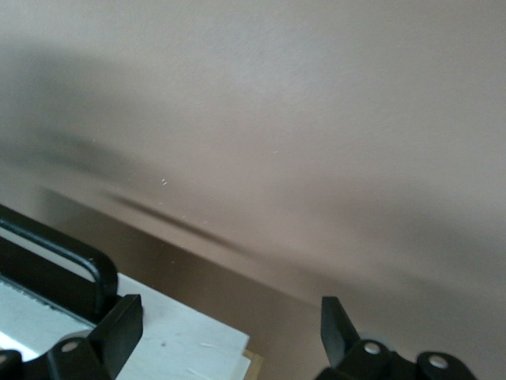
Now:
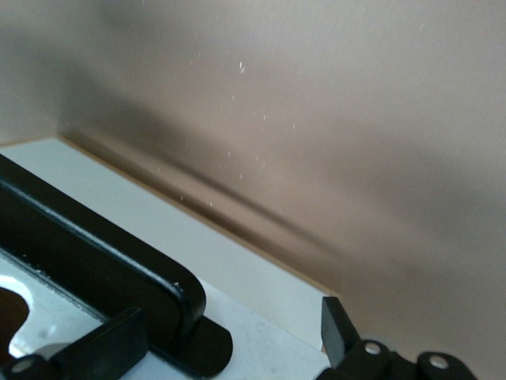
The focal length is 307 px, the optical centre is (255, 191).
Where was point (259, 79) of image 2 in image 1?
[178, 193]
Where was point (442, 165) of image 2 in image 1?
[312, 248]
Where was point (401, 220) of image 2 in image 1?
[294, 293]
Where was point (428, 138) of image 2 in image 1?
[298, 230]
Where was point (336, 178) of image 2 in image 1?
[242, 263]
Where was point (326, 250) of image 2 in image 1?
[245, 322]
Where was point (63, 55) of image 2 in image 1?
[39, 180]
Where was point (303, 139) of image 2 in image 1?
[213, 235]
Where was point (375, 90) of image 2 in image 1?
[256, 198]
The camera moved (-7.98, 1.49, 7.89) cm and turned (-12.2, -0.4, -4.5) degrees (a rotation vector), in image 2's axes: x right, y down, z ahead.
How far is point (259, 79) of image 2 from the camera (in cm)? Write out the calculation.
Same point in image 1: (178, 193)
Lens distortion: small
With the camera's turn undone = (178, 193) rotated by (12.2, 0.4, 4.5) degrees = (181, 121)
Shift in x = 181 - 259 = -78 px
Pixels from centre = 181 - 255 = -74 px
Depth = (focal length * move right - pixels from centre * move ahead) / shift = (307 * (-7.98) - (-74) * 7.89) / (-78) = (-2449.86 - (-583.86)) / (-78) = -1866 / (-78) = 23.9 cm
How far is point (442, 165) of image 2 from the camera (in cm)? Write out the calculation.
Same point in image 1: (312, 248)
Lens distortion: small
With the camera's turn undone = (312, 248) rotated by (12.2, 0.4, 4.5) degrees = (311, 186)
Shift in x = 311 - 442 = -131 px
Pixels from centre = 311 - 255 = 56 px
Depth = (focal length * move right - pixels from centre * move ahead) / shift = (307 * (-7.98) - 56 * 7.89) / (-131) = (-2449.86 - 441.84) / (-131) = -2891.7 / (-131) = 22.1 cm
